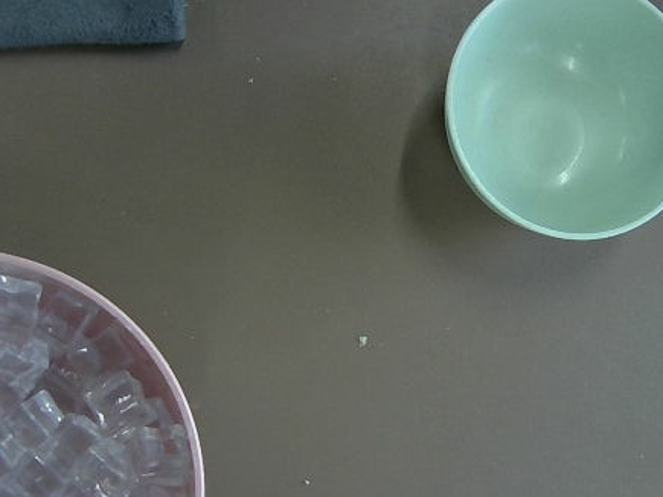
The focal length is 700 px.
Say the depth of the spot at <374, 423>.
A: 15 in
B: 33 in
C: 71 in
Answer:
A
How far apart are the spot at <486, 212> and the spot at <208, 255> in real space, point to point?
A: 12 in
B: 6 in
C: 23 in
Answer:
B
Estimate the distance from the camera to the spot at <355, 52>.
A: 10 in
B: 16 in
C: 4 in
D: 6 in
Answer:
B
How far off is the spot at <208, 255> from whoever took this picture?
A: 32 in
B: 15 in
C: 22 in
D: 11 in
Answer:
B
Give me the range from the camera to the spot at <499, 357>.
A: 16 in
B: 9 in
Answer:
A
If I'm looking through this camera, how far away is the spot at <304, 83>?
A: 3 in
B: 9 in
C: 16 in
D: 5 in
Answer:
C
